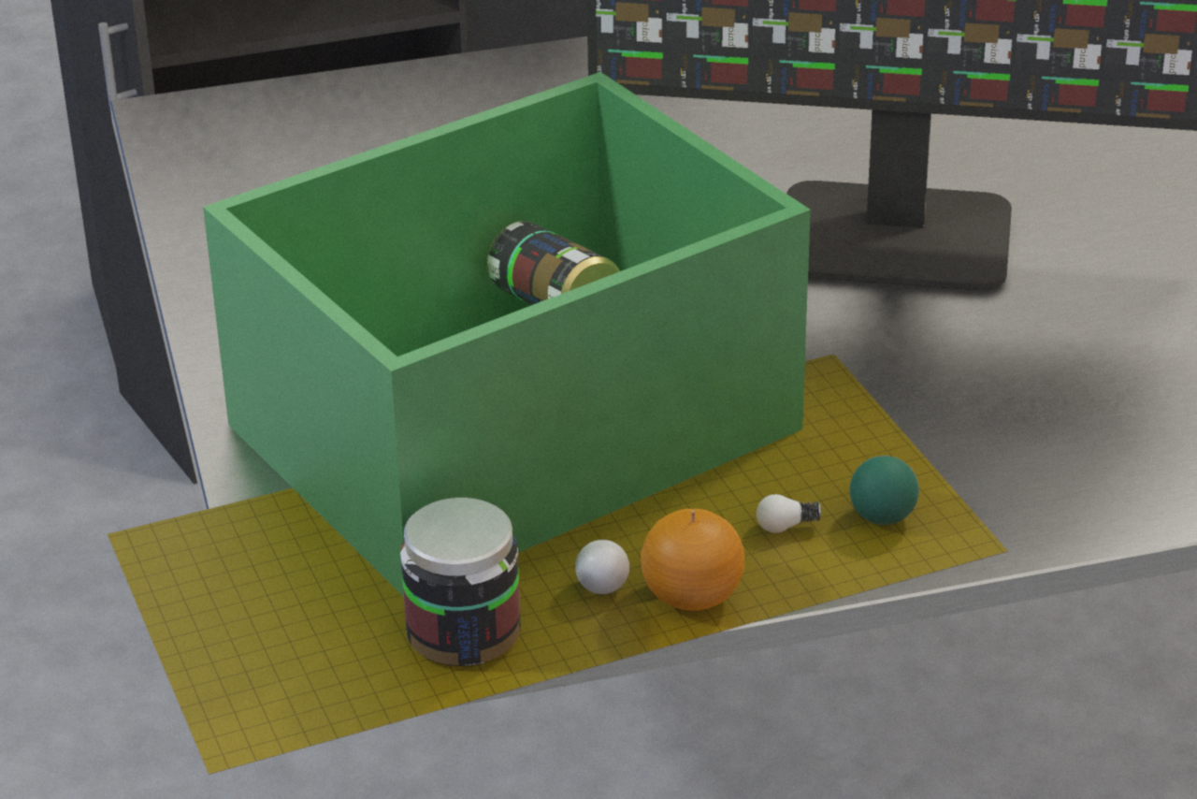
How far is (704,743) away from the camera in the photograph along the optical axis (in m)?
3.13

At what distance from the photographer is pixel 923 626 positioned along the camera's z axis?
3.30 meters

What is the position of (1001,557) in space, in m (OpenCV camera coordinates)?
(0.325, 0.127, 2.132)

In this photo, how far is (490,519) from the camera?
2012mm

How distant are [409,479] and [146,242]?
0.64 meters

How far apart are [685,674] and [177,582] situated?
1210 mm

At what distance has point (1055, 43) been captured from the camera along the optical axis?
7.857 ft

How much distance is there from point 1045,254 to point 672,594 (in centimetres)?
66.0

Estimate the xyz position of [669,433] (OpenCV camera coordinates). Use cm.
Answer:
(5.8, 2.8, 218.5)

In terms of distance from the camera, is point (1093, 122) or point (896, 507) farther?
point (1093, 122)

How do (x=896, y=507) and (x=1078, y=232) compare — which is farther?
(x=1078, y=232)

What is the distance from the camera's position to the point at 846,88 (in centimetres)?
245.5

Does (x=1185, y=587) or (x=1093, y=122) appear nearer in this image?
(x=1093, y=122)

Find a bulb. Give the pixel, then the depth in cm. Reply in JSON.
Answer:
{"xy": [785, 513], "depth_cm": 214.4}

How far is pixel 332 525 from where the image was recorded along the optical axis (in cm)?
217.7

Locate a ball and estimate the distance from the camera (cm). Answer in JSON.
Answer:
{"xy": [602, 567], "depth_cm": 207.3}

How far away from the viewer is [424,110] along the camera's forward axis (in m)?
2.77

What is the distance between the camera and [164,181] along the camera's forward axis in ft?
8.71

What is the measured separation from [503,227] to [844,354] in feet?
1.07
